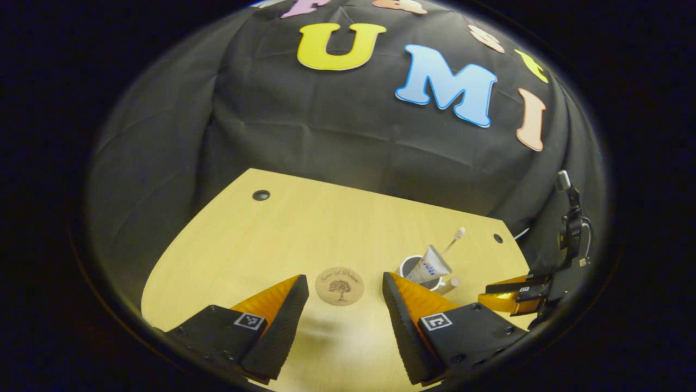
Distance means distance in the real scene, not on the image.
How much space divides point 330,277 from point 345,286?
3.9cm

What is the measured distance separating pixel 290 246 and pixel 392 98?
0.585 meters

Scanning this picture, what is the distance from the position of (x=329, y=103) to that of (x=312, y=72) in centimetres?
15.5

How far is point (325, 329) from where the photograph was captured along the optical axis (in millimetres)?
238

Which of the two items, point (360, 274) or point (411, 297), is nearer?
point (411, 297)

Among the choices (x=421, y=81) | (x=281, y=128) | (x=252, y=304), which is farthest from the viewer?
(x=281, y=128)

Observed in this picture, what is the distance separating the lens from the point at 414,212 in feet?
1.899

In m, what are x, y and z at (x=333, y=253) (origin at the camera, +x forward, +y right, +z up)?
(0.389, -0.036, -0.146)

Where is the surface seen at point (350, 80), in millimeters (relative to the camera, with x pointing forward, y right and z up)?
(453, 9, 443)

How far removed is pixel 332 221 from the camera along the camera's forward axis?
0.475m

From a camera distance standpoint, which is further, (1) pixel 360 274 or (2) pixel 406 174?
(2) pixel 406 174

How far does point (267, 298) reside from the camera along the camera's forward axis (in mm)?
94

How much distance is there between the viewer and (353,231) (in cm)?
46.0

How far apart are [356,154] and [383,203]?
22.1 cm

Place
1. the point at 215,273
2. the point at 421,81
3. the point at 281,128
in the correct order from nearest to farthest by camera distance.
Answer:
the point at 215,273, the point at 421,81, the point at 281,128

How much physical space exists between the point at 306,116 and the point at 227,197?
0.415m

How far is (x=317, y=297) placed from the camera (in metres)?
0.292

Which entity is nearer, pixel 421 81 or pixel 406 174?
pixel 421 81

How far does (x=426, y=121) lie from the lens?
0.500 metres

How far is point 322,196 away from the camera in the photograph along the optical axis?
559 millimetres

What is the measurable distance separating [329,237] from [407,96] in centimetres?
55.4

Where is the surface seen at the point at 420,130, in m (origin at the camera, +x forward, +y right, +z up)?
(0.524, 0.250, 0.266)

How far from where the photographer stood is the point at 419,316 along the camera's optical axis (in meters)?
0.075
